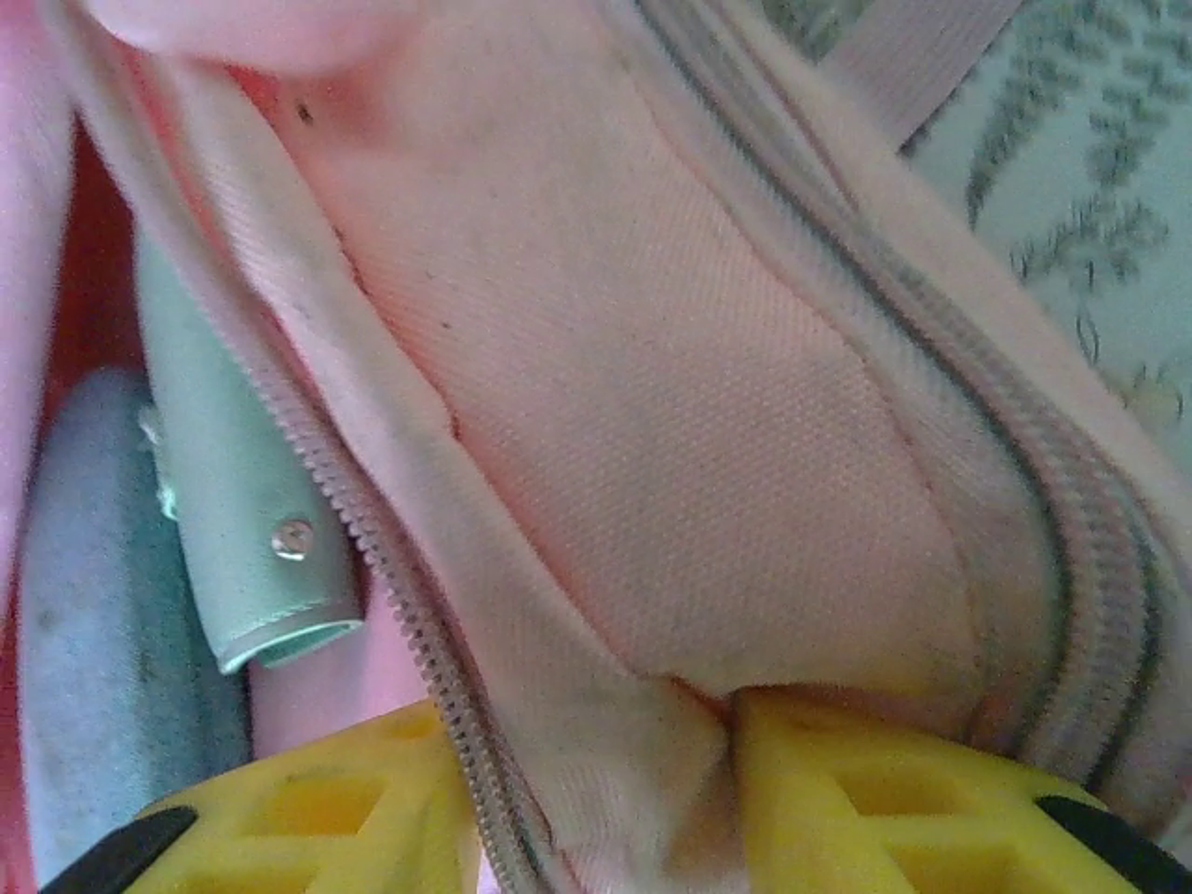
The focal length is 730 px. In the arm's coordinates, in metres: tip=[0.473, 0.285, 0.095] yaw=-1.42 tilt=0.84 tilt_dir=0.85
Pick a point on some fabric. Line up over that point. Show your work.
Fabric: at (690, 561)
Spot straight below the gripper: (610, 723)
Gap right in the picture ≈ 0.021 m
Gap up in the picture ≈ 0.020 m
Picture right, in the arm's axes = (cos(yaw), sin(yaw)) = (cos(-1.42), sin(-1.42)) = (0.150, -0.989)
Picture up, in the arm's axes = (-sin(yaw), cos(yaw)) = (0.989, 0.150)
Move = gap right × picture right + gap up × picture up = 0.021 × (0.150, -0.989) + 0.020 × (0.989, 0.150) = (0.023, -0.018) m
Goal = tip + move = (0.473, 0.285) + (0.023, -0.018) = (0.496, 0.267) m
Length of the move = √(0.023² + (-0.018)²) = 0.029 m
Lined up to begin with (within 0.02 m)? 0.029 ≥ 0.02, so no
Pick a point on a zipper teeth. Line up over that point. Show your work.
Zipper teeth: at (401, 580)
Spot straight below the gripper: (610, 723)
Gap right in the picture ≈ -0.004 m
Gap up in the picture ≈ 0.019 m
Picture right, in the arm's axes = (cos(yaw), sin(yaw)) = (cos(-1.42), sin(-1.42)) = (0.150, -0.989)
Picture up, in the arm's axes = (-sin(yaw), cos(yaw)) = (0.989, 0.150)
Move = gap right × picture right + gap up × picture up = -0.004 × (0.150, -0.989) + 0.019 × (0.989, 0.150) = (0.018, 0.007) m
Goal = tip + move = (0.473, 0.285) + (0.018, 0.007) = (0.491, 0.292) m
Length of the move = √(0.018² + 0.007²) = 0.019 m
Lined up to begin with (within 0.02 m)? 0.019 < 0.02, so yes
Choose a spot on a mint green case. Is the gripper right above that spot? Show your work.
Mint green case: at (244, 485)
Spot straight below the gripper: (610, 723)
Gap right in the picture ≈ -0.043 m
Gap up in the picture ≈ 0.033 m
Picture right, in the arm's axes = (cos(yaw), sin(yaw)) = (cos(-1.42), sin(-1.42)) = (0.150, -0.989)
Picture up, in the arm's axes = (-sin(yaw), cos(yaw)) = (0.989, 0.150)
Move = gap right × picture right + gap up × picture up = -0.043 × (0.150, -0.989) + 0.033 × (0.989, 0.150) = (0.026, 0.047) m
Goal = tip + move = (0.473, 0.285) + (0.026, 0.047) = (0.499, 0.332) m
Length of the move = √(0.026² + 0.047²) = 0.054 m
Lined up (within 0.02 m)? 0.054 ≥ 0.02, so no
